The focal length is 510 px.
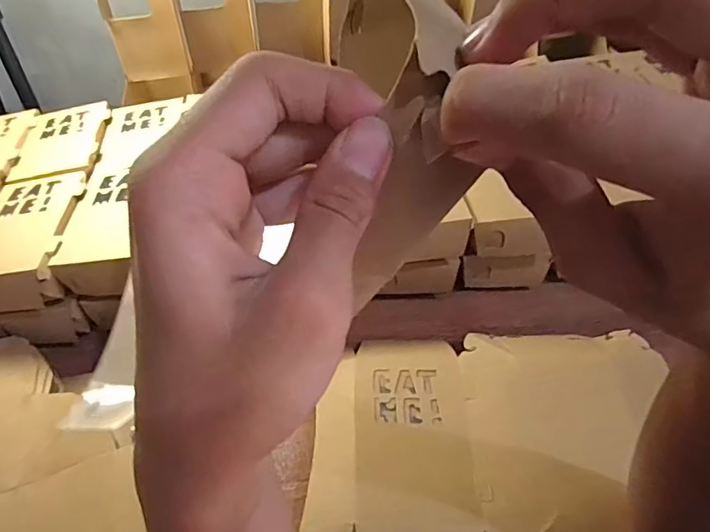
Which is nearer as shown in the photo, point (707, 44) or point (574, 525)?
point (707, 44)

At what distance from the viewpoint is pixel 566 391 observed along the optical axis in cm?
40.6

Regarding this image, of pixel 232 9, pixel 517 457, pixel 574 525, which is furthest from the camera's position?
pixel 232 9

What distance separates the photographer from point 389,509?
36.2 centimetres

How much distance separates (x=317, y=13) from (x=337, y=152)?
630mm

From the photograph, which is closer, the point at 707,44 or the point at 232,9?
the point at 707,44

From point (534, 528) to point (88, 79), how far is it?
2.710ft

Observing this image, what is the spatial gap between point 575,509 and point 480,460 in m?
0.068

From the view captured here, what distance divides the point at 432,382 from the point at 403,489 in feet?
0.313

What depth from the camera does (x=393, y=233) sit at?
17.9cm

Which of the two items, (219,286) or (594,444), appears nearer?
(219,286)

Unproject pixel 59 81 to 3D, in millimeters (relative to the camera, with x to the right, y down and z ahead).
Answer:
(-459, -285, 756)

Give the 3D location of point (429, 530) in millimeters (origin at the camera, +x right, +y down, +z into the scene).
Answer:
(51, 186, 356)

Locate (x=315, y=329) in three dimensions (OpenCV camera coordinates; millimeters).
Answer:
(-10, 15, 121)

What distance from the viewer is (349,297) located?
13.0 centimetres

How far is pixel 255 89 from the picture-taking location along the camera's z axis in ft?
0.427

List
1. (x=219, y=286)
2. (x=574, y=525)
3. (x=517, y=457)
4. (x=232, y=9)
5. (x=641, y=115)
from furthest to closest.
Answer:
(x=232, y=9), (x=517, y=457), (x=574, y=525), (x=219, y=286), (x=641, y=115)

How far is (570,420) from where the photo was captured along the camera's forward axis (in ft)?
1.283

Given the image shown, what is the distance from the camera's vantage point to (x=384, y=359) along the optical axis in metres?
0.449

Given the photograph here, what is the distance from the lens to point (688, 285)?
0.134 metres

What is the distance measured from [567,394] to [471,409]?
7.3cm

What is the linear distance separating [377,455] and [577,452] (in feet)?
0.473

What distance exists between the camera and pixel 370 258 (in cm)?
18.2
